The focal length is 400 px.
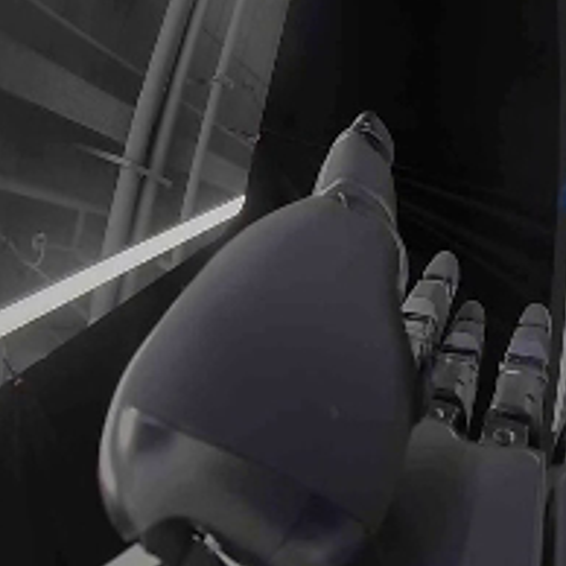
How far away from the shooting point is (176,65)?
2341 mm

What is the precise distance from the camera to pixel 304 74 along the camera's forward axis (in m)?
1.67

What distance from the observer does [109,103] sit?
2394 millimetres

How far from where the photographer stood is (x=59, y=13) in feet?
6.46

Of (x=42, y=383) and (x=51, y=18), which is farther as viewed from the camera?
(x=51, y=18)

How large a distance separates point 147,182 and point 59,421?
177.1cm

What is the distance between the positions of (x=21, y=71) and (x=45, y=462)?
1897 millimetres

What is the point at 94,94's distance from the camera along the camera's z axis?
2.29 metres

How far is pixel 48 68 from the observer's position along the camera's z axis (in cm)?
198.6

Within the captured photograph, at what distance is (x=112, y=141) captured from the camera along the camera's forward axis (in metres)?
2.59

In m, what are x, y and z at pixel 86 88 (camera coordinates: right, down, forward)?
(-1.274, -0.914, 2.224)

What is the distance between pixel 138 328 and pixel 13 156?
162.2 cm

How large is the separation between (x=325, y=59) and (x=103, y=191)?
5.880 ft

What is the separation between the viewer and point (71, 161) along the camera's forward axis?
2.37 meters

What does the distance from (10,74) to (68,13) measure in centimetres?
48.7

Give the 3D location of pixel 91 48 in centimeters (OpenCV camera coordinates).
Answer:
(-127.4, -113.9, 221.7)

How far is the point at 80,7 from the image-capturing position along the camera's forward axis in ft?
6.74

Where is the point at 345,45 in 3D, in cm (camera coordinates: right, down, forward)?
(26.0, -81.0, 154.3)

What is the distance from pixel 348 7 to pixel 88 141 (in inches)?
72.63
